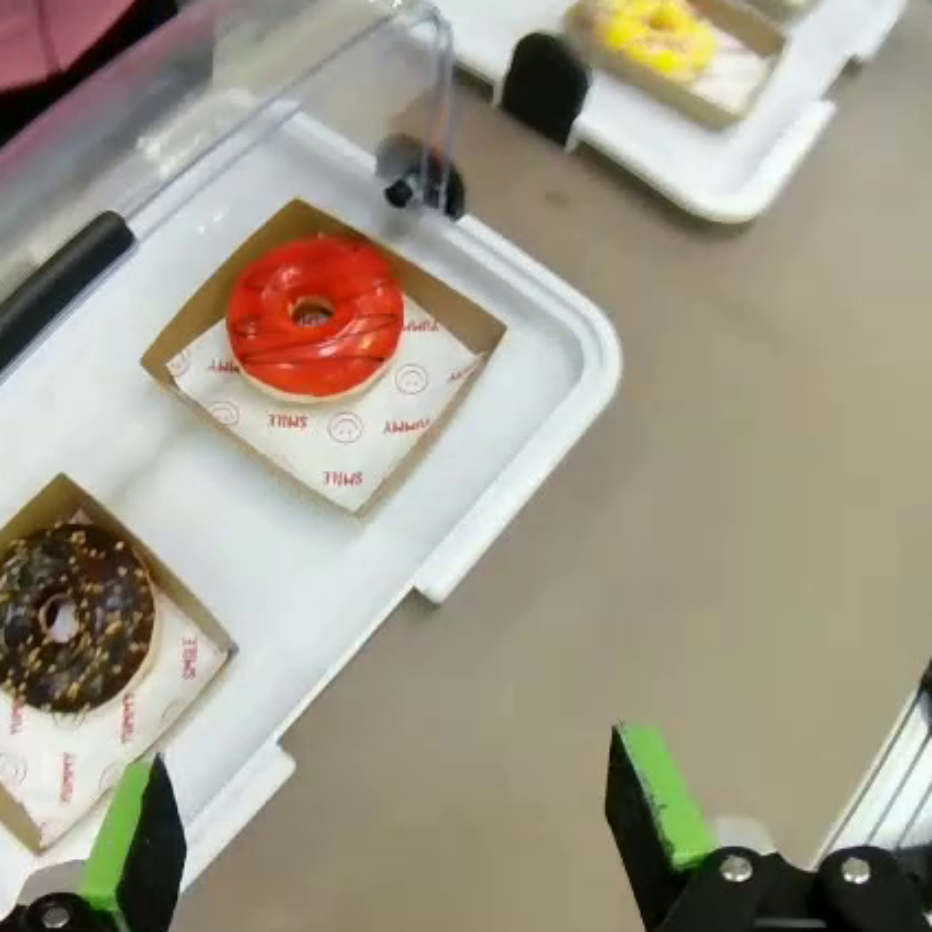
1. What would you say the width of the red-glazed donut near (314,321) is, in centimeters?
9 centimeters
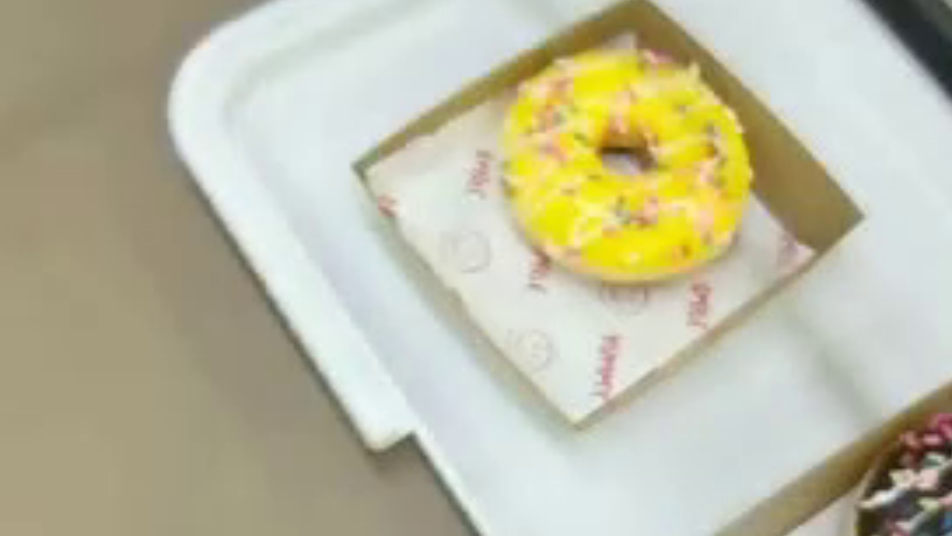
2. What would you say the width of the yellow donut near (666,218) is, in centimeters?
9 centimeters
